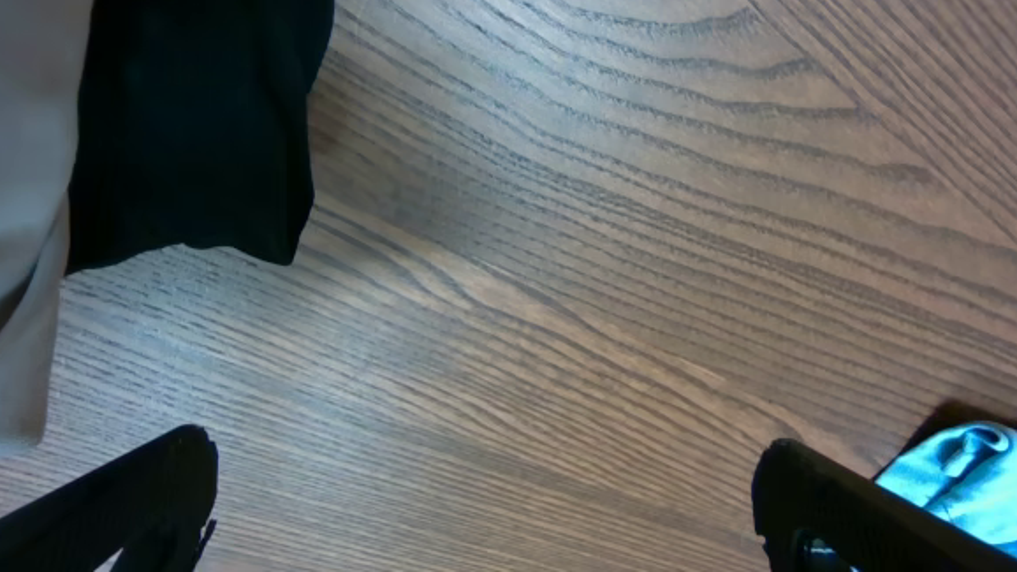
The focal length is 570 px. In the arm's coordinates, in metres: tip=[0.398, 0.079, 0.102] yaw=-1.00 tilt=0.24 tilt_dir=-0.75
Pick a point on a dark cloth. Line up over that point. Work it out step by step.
Dark cloth: pixel (215, 6)
Spot straight below the gripper: (412, 231)
Error right in the picture ~ -0.040 m
Error up in the picture ~ 0.069 m
Picture right, in the arm's axes = (cos(yaw), sin(yaw)) = (cos(-1.00), sin(-1.00)) = (0.540, -0.841)
Picture up, in the arm's axes = (-sin(yaw), cos(yaw)) = (0.841, 0.540)
Move = error right * picture right + error up * picture up = -0.040 * (0.540, -0.841) + 0.069 * (0.841, 0.540) = (0.036, 0.071) m
New position = tip + move = (0.398, 0.079) + (0.036, 0.071) = (0.434, 0.150) m
Length of the move = sqrt(0.036**2 + 0.071**2) = 0.080 m
Lined up before the move (within 0.02 m)? 0.080 >= 0.02, so no
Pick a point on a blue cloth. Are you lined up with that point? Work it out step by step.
Blue cloth: pixel (973, 474)
Spot straight below the gripper: (412, 231)
Error right in the picture ~ 0.275 m
Error up in the picture ~ -0.142 m
Picture right, in the arm's axes = (cos(yaw), sin(yaw)) = (cos(-1.00), sin(-1.00)) = (0.540, -0.841)
Picture up, in the arm's axes = (-sin(yaw), cos(yaw)) = (0.841, 0.540)
Move = error right * picture right + error up * picture up = 0.275 * (0.540, -0.841) + (-0.142) * (0.841, 0.540) = (0.029, -0.308) m
New position = tip + move = (0.398, 0.079) + (0.029, -0.308) = (0.427, -0.229) m
Length of the move = sqrt(0.029**2 + (-0.308)**2) = 0.309 m
Lined up (within 0.02 m)? 0.309 >= 0.02, so no
